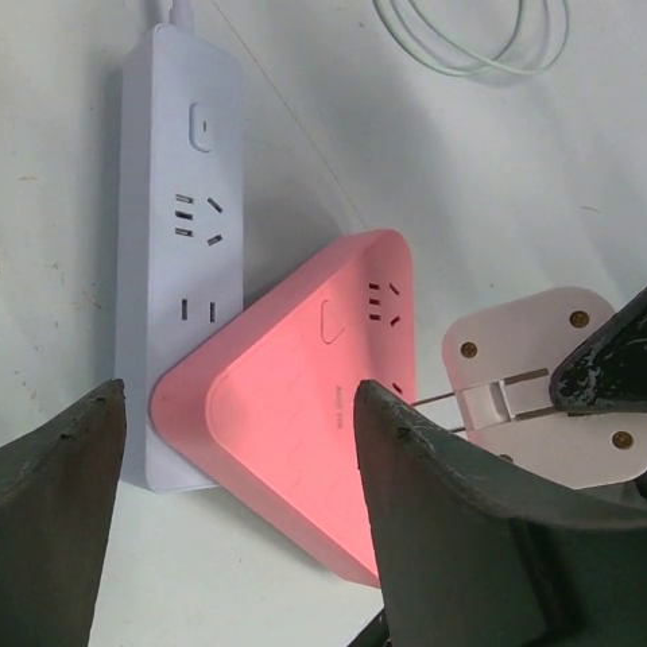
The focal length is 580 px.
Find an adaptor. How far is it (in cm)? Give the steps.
Pixel: (183, 81)
Endpoints: (119, 256), (241, 259)
Apparent size = √((241 − 119)² + (259 − 256)²) = 122 px
Physical size ≈ 4.7 cm
Distance = focal length × physical size ÷ apparent size = 580 × 4.7 ÷ 122 = 22.3 cm
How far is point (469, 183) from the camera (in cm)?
31.2
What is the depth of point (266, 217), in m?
0.264
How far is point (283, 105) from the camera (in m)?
0.274
